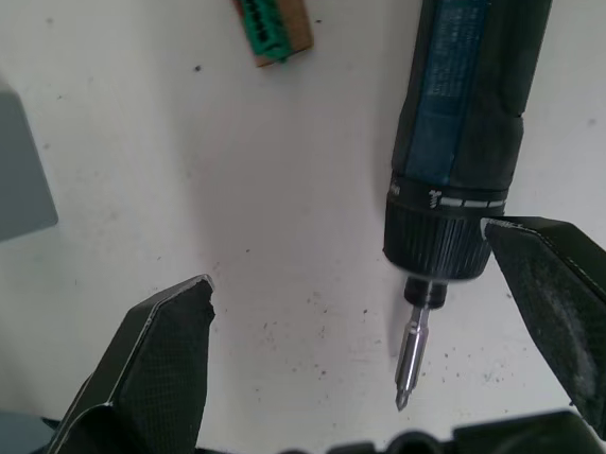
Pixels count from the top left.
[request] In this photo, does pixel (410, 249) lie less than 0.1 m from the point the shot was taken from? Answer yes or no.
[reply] no
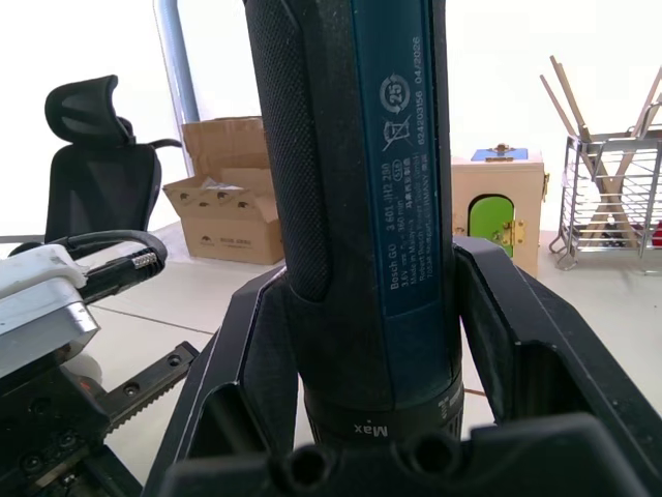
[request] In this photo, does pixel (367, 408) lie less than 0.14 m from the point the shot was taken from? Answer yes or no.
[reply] yes
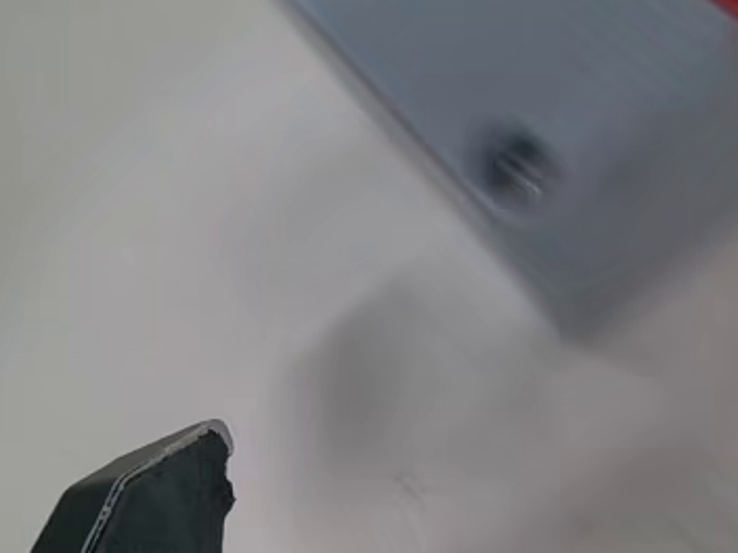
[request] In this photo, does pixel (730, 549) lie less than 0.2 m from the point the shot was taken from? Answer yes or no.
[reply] yes
